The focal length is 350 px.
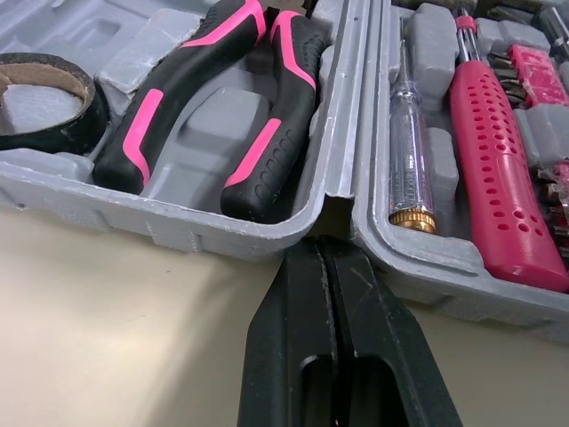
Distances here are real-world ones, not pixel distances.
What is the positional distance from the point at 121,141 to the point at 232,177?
3.0 cm

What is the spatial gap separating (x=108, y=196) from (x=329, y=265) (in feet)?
0.165

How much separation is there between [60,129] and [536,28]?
0.219 m

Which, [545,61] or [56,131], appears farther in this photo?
[545,61]

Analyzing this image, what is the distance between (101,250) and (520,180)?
0.400 ft

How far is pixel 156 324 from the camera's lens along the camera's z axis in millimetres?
87

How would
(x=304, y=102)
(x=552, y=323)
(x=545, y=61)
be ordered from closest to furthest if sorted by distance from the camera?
(x=552, y=323), (x=304, y=102), (x=545, y=61)

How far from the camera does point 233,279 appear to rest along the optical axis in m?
0.095

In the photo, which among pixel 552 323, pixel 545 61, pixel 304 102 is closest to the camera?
pixel 552 323

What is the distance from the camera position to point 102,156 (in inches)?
3.41

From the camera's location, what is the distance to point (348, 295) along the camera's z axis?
0.066m

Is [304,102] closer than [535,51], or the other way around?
[304,102]

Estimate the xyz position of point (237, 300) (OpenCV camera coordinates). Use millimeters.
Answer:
(-13, 23, 92)

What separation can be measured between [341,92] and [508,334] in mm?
86

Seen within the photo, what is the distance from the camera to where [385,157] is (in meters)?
0.096

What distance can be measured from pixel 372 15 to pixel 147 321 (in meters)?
0.142

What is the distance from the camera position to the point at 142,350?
0.084 meters

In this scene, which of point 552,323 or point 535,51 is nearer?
point 552,323

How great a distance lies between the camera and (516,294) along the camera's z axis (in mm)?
77

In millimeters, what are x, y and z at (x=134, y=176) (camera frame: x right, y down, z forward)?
(-37, -9, 85)

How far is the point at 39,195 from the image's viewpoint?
0.079m

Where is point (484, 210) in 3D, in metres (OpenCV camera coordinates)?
(0.055, -0.001, 0.098)

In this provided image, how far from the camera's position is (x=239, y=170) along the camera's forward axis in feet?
0.282
